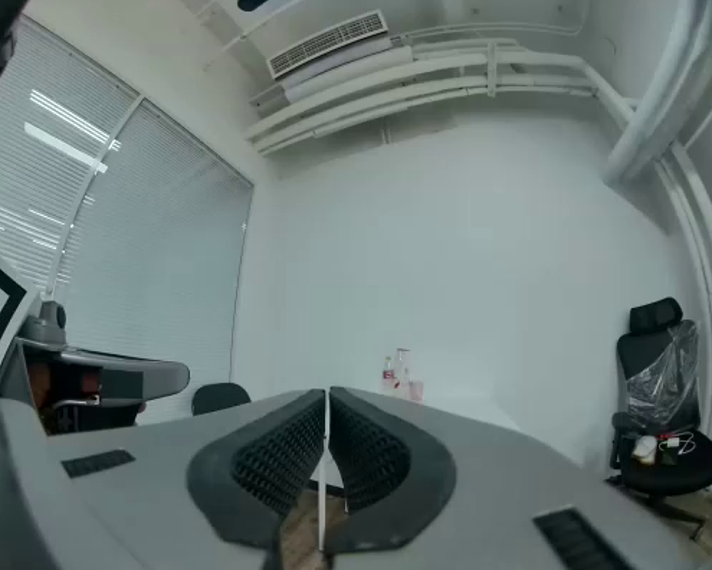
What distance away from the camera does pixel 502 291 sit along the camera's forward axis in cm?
115.2

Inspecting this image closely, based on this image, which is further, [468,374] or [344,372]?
[344,372]

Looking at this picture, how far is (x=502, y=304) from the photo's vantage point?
113.7 centimetres

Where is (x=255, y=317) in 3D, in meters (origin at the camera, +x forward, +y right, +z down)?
(1.533, -0.758, 0.250)

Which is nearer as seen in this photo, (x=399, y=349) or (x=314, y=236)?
(x=399, y=349)

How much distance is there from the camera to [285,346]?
1.50m

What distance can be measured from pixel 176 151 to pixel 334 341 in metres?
1.65

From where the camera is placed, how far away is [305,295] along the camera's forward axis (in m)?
1.55

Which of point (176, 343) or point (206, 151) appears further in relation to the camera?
point (206, 151)

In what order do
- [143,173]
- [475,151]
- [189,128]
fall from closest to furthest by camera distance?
[143,173] < [189,128] < [475,151]

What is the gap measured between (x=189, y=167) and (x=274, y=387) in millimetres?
1669

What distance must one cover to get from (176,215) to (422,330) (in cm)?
163.3

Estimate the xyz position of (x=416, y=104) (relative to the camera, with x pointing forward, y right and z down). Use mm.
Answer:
(1369, 496, -1367)

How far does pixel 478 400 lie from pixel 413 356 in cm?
42.2

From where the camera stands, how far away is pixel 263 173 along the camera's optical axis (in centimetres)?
176.9

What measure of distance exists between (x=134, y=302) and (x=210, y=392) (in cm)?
67.8

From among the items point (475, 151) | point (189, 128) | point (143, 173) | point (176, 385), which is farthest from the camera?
point (475, 151)

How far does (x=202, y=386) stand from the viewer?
1059 mm

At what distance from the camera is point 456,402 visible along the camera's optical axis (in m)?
1.02

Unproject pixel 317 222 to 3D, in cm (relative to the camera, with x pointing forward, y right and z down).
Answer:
(167.7, -30.5, -50.1)

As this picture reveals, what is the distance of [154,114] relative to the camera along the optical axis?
2.641 ft

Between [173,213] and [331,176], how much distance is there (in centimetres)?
126.7

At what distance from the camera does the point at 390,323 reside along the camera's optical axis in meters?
1.31
